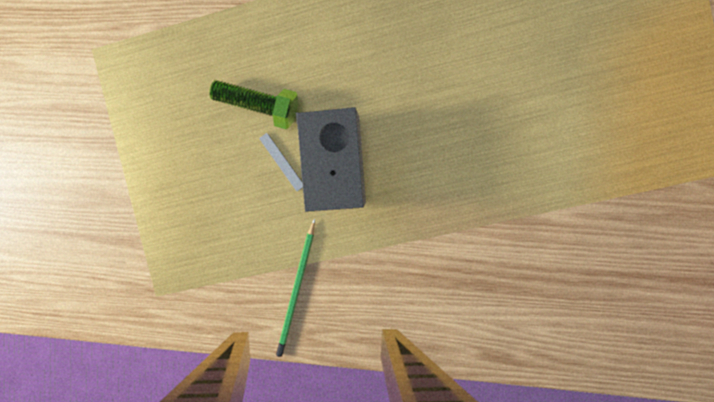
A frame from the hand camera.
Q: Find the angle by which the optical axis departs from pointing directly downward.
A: Around 5°.
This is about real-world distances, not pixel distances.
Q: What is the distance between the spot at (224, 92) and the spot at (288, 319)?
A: Around 23 centimeters.
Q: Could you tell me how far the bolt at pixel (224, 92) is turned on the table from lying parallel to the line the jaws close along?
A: Around 16°.
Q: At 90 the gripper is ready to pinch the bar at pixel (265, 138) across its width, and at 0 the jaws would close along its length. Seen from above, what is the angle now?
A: Around 55°.
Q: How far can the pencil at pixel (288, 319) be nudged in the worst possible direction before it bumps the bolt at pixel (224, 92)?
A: Around 9 centimeters.
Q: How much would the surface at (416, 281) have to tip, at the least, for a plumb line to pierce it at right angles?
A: Around 0°.
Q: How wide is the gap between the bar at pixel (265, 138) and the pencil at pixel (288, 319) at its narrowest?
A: Around 3 centimeters.
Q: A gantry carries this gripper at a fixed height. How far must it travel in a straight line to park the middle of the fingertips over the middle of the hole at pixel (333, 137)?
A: Around 8 centimeters.
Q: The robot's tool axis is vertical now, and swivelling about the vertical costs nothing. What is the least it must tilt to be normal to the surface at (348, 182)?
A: Around 0°.
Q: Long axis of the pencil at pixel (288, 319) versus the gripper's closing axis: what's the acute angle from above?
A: Around 75°.
